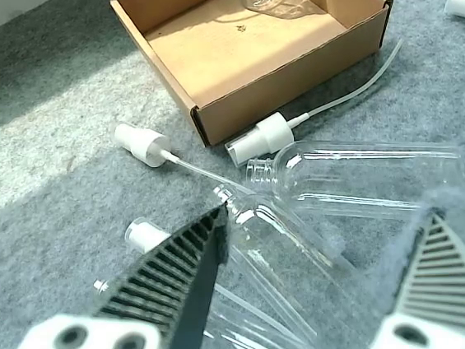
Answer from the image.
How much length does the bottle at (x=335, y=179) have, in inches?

~5.0 in

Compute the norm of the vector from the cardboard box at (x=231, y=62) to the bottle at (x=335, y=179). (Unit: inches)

~5.1 in

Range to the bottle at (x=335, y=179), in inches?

~9.1 in

